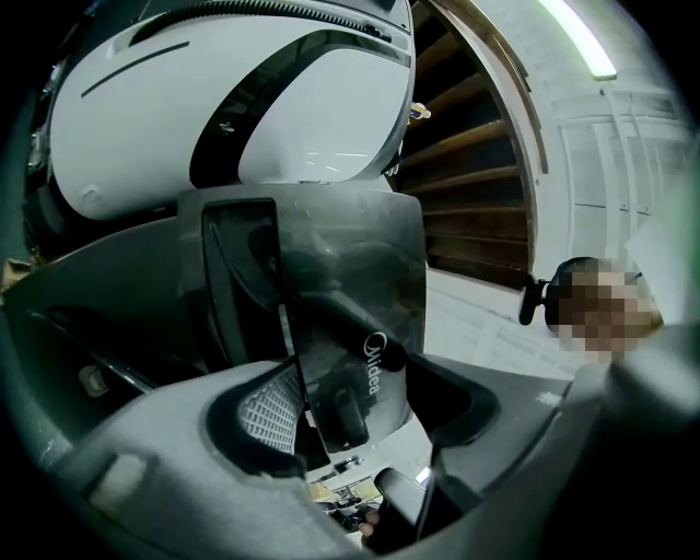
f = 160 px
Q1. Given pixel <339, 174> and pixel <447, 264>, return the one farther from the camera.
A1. pixel <447, 264>

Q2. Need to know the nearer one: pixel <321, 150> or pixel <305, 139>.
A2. pixel <305, 139>

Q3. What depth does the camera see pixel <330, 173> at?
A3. 40.3 cm

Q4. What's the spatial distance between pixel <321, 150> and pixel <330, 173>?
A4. 10.2 cm

